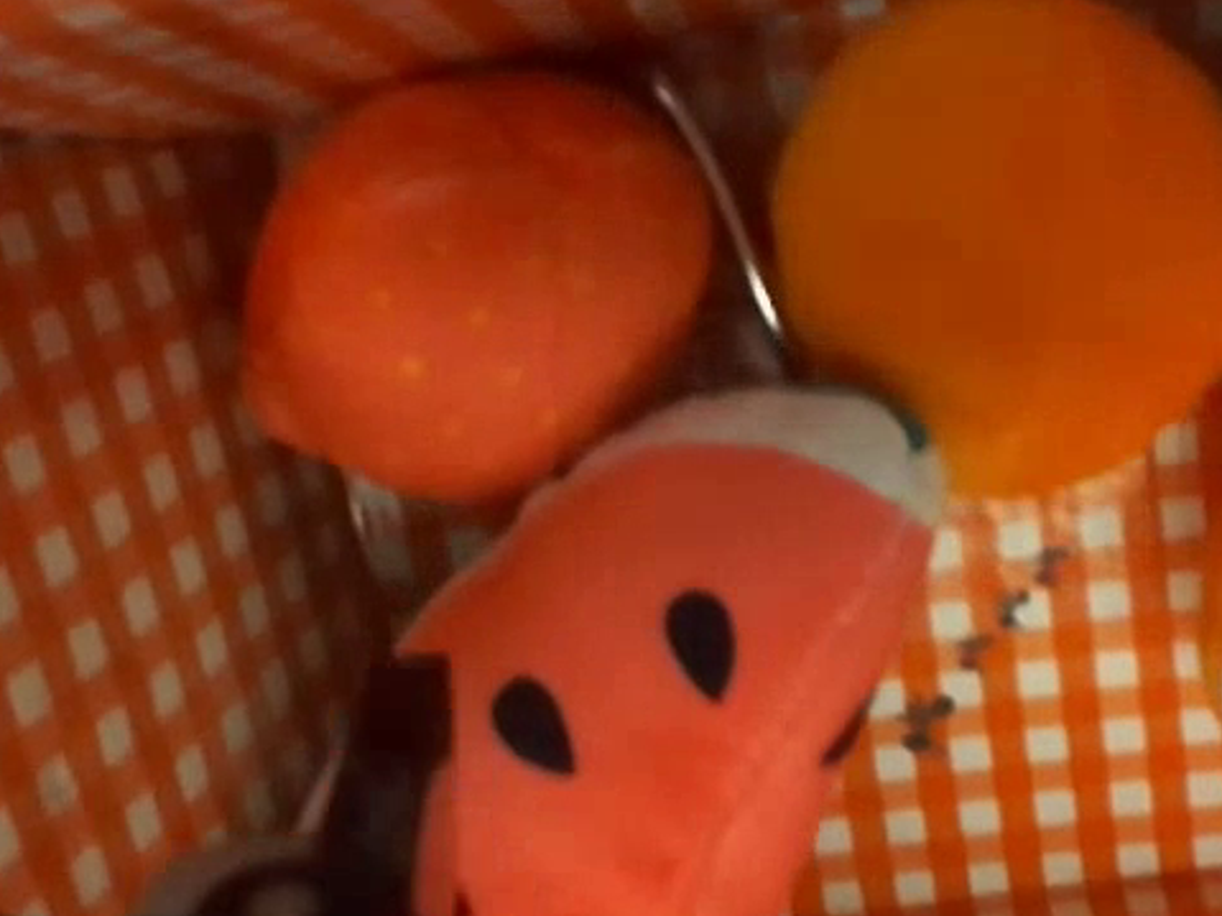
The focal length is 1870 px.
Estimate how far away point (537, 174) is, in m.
0.197
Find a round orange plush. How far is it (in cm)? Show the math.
Pixel: (1021, 195)
Edges: (835, 66), (1203, 388)
Apparent size = sqrt((1203 - 835)**2 + (388 - 66)**2) = 489 px
Actual size ~ 5.4 cm
Distance from the camera = focal length * actual size / apparent size = 1870 * 5.4 / 489 = 20.7 cm
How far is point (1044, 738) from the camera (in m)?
0.261
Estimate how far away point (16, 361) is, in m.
0.193
